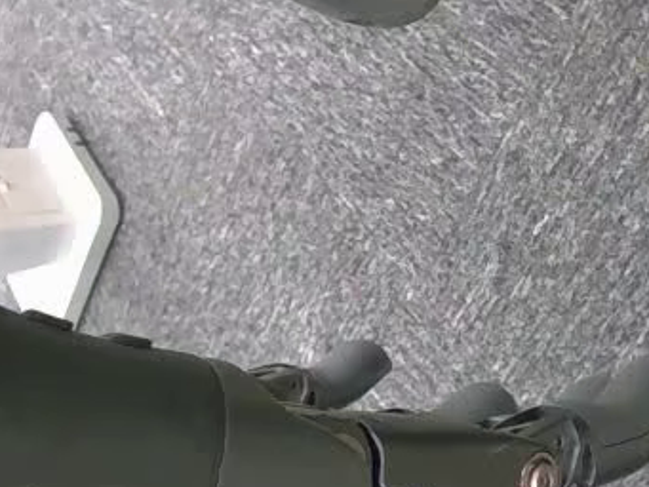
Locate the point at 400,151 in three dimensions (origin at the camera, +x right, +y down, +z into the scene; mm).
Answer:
(88, -105, 968)

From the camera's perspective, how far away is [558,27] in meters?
0.814

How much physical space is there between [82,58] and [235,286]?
58.0cm

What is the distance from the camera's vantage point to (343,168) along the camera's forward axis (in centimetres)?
103.6

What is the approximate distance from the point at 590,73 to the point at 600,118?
0.046 metres

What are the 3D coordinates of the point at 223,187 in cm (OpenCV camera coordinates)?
(-13.4, -7.8, 121.9)

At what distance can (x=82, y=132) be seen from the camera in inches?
60.01

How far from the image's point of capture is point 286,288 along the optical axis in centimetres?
111.2

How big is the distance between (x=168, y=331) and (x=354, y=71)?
0.514 meters

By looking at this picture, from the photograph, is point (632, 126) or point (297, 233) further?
point (297, 233)

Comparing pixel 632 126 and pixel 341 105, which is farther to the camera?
pixel 341 105

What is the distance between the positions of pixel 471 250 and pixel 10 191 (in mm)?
810

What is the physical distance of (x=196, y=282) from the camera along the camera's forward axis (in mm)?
1260

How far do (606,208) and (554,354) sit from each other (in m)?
0.153

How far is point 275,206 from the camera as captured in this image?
1133mm

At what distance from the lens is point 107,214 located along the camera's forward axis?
1.389 meters

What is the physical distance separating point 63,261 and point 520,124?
86.8 cm

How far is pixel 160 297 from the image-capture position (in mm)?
1327

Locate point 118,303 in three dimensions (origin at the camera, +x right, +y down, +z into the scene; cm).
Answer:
(-31.7, 9.4, 141.9)

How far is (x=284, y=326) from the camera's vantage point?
111.4 cm
